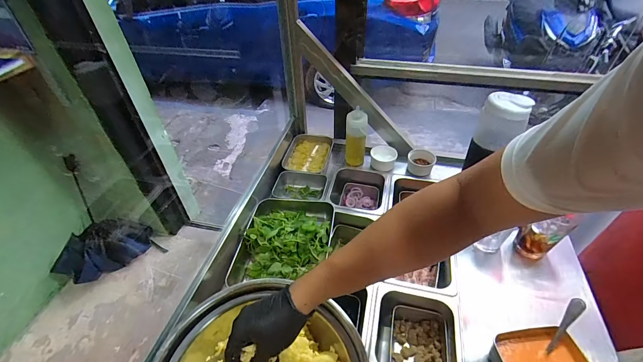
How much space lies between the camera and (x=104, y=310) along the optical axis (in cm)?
142.1

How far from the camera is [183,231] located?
169.6cm

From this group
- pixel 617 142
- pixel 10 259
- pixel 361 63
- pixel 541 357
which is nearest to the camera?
pixel 617 142

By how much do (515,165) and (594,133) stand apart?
0.07 meters

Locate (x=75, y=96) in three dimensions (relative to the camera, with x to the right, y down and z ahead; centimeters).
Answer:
(-93.8, -32.0, 115.7)

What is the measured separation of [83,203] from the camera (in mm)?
1451

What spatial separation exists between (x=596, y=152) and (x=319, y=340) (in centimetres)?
46.7

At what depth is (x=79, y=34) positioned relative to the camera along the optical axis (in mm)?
1038

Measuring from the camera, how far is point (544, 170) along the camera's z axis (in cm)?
27.3

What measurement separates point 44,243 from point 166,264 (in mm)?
521

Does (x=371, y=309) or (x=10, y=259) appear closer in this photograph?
(x=371, y=309)

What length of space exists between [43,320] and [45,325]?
0.03 metres

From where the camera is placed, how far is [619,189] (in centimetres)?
24.5

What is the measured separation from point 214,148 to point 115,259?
1.37 metres

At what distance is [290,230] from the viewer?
27.62 inches

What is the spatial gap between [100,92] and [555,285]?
1556 millimetres

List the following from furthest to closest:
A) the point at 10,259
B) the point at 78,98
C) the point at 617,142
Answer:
the point at 10,259 → the point at 78,98 → the point at 617,142

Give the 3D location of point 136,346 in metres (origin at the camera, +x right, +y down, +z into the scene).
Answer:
(-0.784, 0.700, 1.286)

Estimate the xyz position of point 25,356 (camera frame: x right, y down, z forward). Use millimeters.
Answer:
(-1234, 731, 1266)

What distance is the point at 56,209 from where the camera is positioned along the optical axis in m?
1.39

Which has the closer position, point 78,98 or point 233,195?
point 78,98

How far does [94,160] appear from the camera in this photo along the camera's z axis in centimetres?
134.6

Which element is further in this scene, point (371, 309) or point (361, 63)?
point (361, 63)
